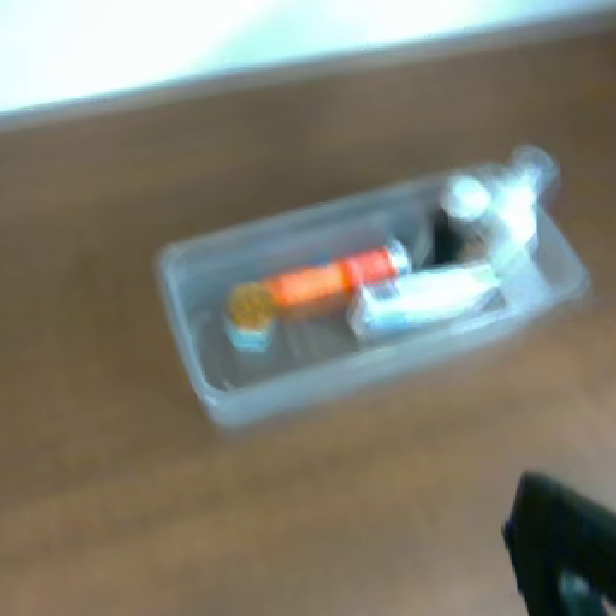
how far left or right do the fingers have to go to be in line with the container @ (319,361) -> 0.063 meters right.
what's the forward distance to the container @ (319,361) from the fingertips along the approach axis -> 0.350 meters.
